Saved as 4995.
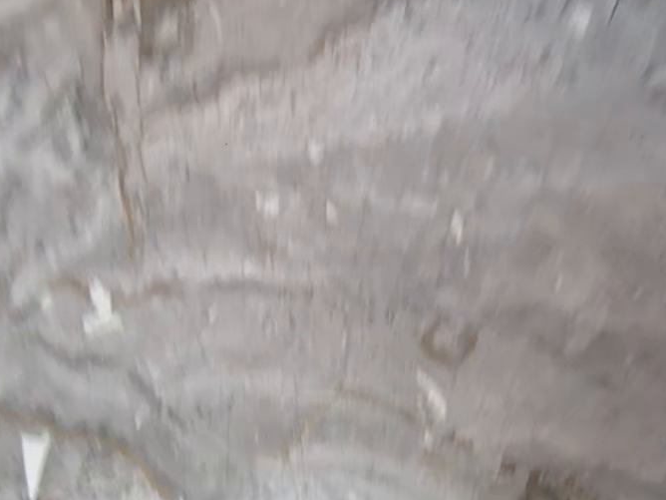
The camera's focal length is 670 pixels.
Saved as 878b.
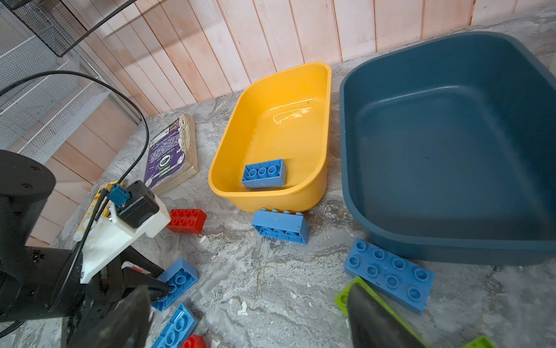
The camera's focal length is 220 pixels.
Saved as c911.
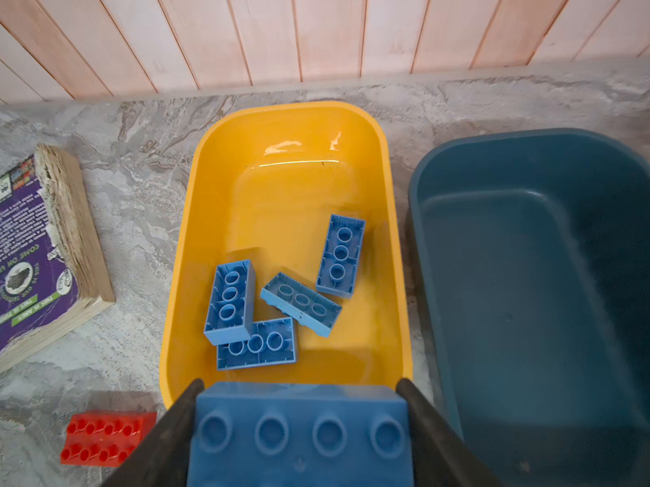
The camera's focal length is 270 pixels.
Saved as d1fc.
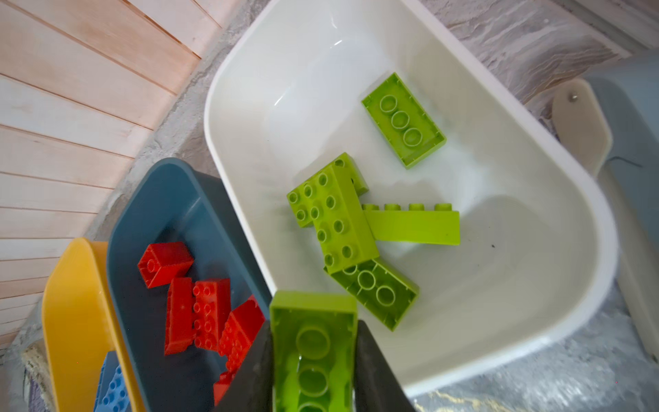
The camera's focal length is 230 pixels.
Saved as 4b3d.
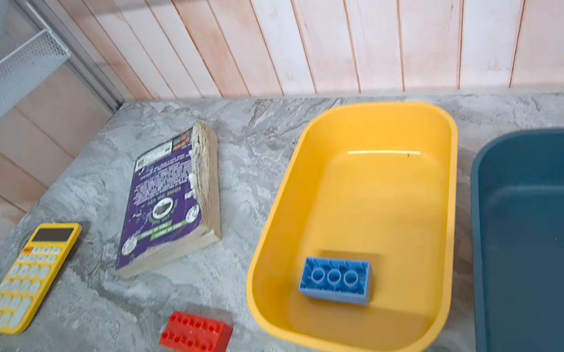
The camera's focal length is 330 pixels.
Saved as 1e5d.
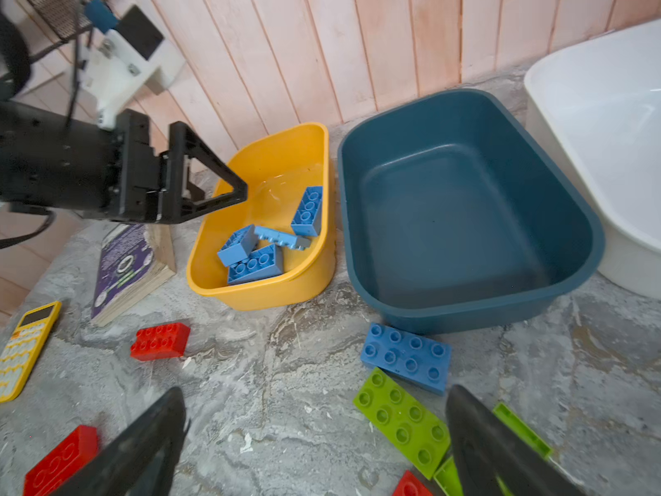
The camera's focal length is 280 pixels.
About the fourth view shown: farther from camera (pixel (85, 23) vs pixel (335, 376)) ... Pixel (85, 23)
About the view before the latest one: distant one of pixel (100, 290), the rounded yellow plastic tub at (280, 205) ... Pixel (100, 290)
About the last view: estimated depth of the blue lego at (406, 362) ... 21.4cm
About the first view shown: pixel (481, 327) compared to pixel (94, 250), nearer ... Pixel (481, 327)
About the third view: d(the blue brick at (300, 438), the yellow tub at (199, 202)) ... 19.7cm
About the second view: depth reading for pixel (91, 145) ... 63.7cm
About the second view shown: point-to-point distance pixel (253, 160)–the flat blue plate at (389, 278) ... 24.7cm
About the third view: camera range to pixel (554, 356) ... 22.9cm
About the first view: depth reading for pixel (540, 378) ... 16.8cm
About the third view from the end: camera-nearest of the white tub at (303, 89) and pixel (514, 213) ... Pixel (514, 213)
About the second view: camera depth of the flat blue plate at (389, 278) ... 20.8cm
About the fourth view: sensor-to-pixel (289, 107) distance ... 22.9cm
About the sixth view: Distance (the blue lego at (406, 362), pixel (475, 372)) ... 5.2cm
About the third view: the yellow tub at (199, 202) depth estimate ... 22.2cm
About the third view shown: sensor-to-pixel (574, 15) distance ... 31.2cm
